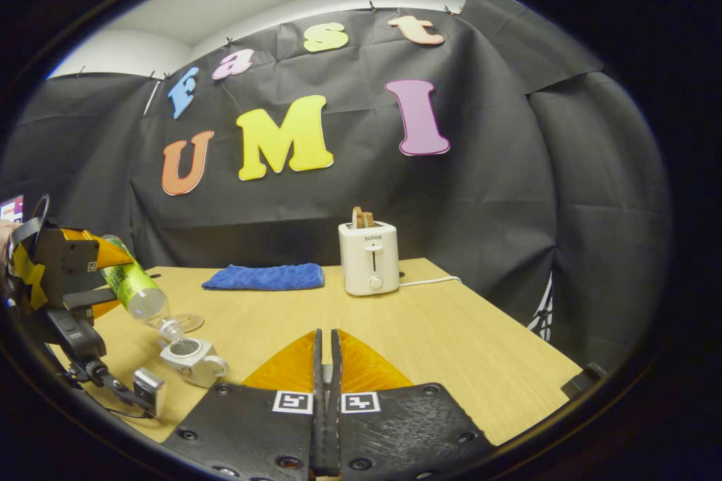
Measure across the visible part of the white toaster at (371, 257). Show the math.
Real size ≈ 12.3 cm
Edges: (341, 260), (397, 256)
Apparent size = √((397 − 341)² + (260 − 256)²) = 56 px
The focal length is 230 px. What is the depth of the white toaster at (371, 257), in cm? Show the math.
Distance = focal length × real size ÷ apparent size = 230 × 12.3 ÷ 56 = 50.5 cm
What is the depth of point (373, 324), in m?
0.352
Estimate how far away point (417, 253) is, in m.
0.697
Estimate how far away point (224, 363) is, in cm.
19.3
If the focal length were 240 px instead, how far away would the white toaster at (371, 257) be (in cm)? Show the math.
Distance = focal length × real size ÷ apparent size = 240 × 12.3 ÷ 56 = 52.7 cm
